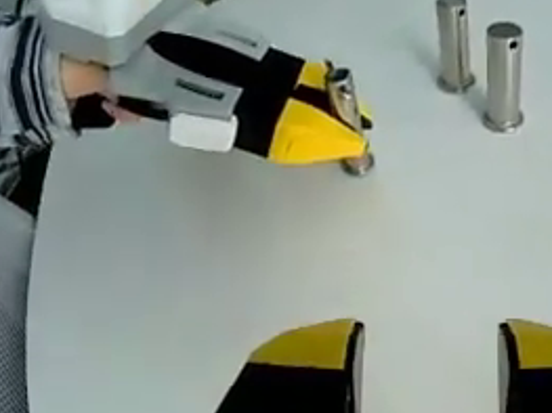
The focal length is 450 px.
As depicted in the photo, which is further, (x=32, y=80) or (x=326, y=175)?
(x=326, y=175)

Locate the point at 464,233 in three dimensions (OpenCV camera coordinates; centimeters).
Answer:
(9.0, 1.5, 20.2)

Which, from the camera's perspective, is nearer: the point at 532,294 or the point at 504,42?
the point at 532,294

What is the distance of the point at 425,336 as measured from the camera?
177 millimetres

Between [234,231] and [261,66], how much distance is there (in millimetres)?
92

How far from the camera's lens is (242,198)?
0.269 metres

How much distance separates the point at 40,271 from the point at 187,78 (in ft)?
0.607

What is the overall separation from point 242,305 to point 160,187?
119 mm

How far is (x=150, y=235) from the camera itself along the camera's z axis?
273 mm

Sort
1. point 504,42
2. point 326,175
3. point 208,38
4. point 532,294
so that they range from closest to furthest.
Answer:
point 532,294 → point 504,42 → point 208,38 → point 326,175

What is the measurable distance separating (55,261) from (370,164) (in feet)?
0.742

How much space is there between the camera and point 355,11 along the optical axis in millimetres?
396

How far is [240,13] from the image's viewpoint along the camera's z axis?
1.551 feet

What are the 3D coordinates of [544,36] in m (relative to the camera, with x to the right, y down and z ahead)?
(0.209, -0.132, 0.285)

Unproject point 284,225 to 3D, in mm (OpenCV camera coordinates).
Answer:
(4, 10, 245)

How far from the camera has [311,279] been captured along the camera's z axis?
216mm

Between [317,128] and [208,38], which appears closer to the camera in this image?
[317,128]

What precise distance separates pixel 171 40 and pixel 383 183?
0.461ft

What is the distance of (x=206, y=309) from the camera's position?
224 millimetres

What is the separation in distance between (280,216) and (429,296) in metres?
0.095

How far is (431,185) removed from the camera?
229 mm

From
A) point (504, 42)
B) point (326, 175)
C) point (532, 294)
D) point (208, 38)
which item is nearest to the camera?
point (532, 294)

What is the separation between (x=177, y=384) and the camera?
0.658ft
